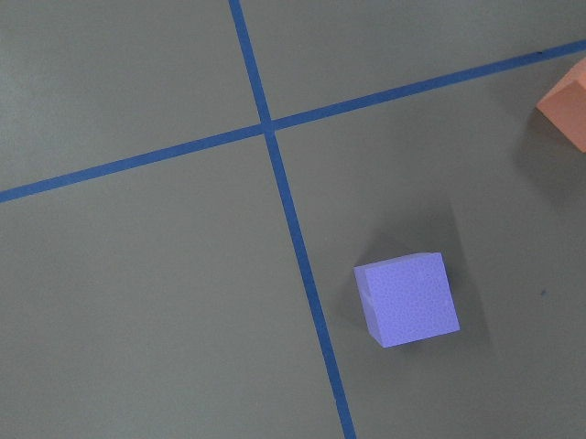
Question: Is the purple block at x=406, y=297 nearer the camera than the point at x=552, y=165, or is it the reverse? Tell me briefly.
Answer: Looks like the purple block at x=406, y=297.

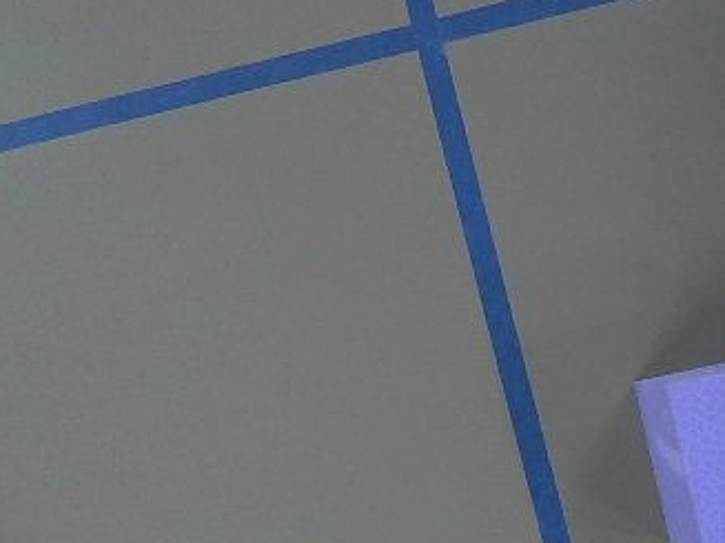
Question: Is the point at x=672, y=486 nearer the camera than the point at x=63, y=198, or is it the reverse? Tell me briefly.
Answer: Looks like the point at x=672, y=486.

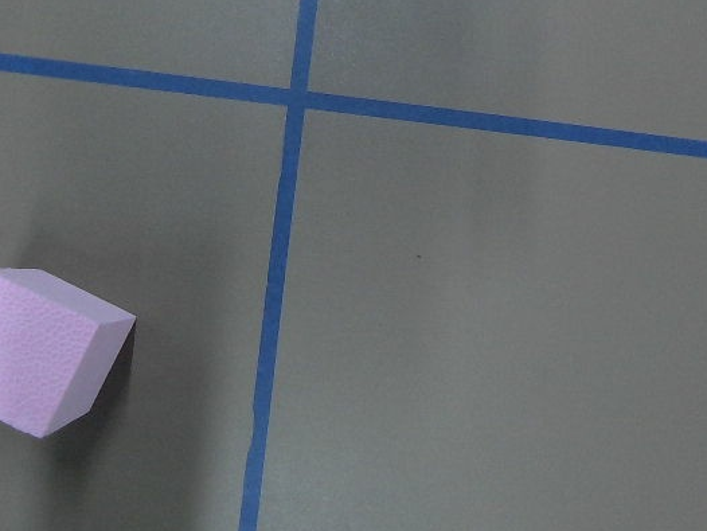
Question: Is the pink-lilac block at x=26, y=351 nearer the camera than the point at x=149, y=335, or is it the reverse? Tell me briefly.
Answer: Looks like the pink-lilac block at x=26, y=351.

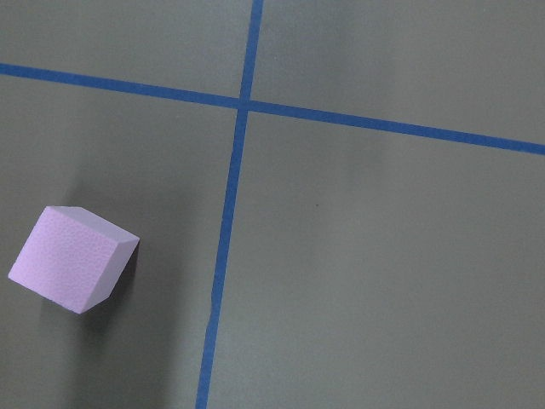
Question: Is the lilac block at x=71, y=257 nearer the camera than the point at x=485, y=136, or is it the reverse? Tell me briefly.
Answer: Looks like the lilac block at x=71, y=257.

